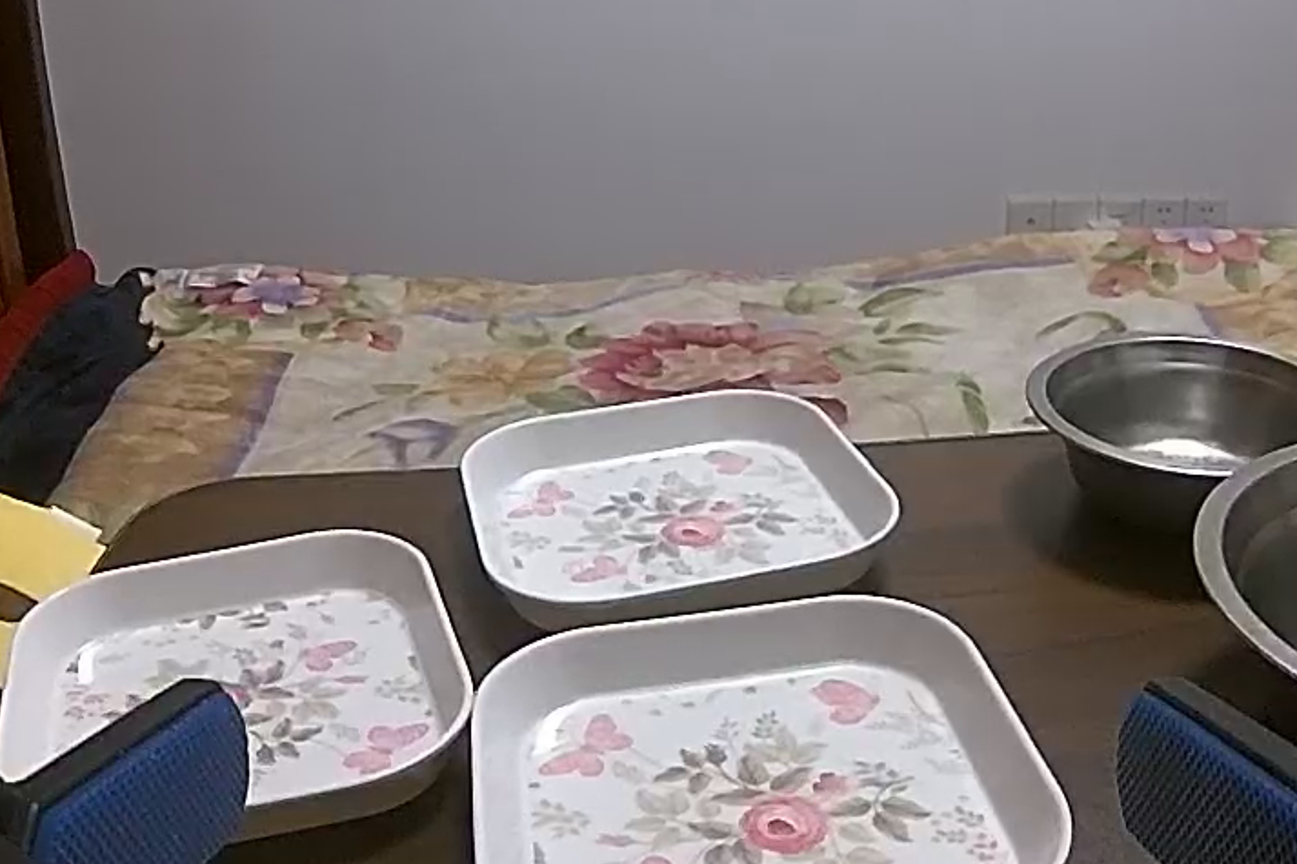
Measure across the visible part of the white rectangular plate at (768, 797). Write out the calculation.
True size ≈ 15.1 cm
Opposite edges: (473, 836), (1041, 760)
Apparent size = √((1041 − 473)² + (836 − 760)²) = 573 px
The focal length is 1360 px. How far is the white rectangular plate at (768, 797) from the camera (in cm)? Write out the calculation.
Distance from the camera = focal length × true size ÷ apparent size = 1360 × 15.1 ÷ 573 = 35.8 cm
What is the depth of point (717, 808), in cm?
35.7
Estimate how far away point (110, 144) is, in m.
2.25
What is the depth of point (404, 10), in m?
2.18
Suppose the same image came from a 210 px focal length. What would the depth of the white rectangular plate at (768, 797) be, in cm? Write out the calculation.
Distance from the camera = focal length × true size ÷ apparent size = 210 × 15.1 ÷ 573 = 5.5 cm
